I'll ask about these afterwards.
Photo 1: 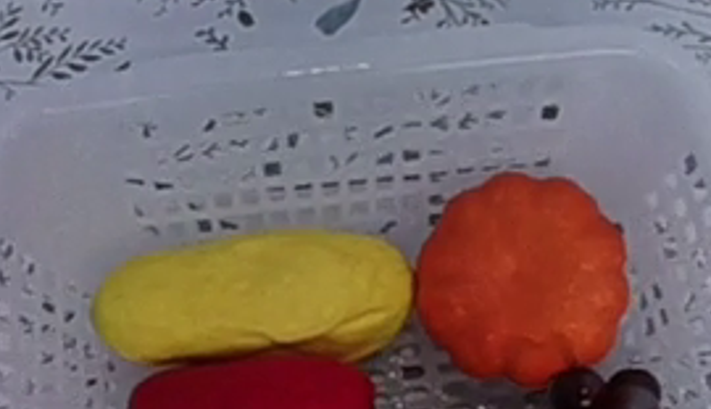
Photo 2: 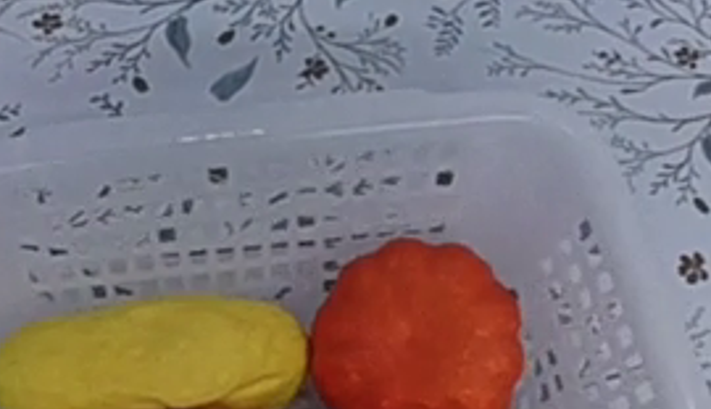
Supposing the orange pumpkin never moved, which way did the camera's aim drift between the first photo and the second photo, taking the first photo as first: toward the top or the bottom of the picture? the top
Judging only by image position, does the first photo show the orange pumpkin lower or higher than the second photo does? higher
